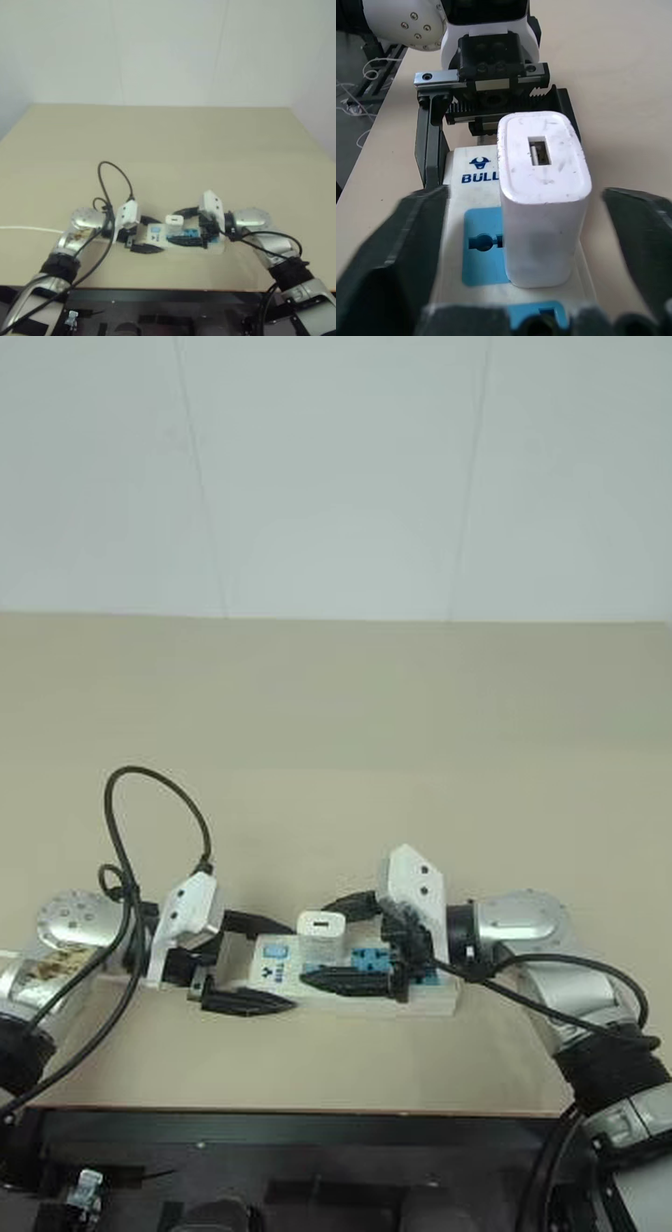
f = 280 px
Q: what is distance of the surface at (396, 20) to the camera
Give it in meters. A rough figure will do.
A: Looks like 0.21m.
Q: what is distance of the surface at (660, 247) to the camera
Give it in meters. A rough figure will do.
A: Looks like 0.07m.
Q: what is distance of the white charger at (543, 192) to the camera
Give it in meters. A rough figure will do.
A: Looks like 0.07m.
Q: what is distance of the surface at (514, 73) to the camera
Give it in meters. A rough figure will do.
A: Looks like 0.15m.
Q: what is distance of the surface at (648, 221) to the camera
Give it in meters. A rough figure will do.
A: Looks like 0.08m.
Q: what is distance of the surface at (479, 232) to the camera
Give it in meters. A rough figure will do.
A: Looks like 0.11m.
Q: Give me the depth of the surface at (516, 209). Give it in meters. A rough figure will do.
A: 0.07m or so.
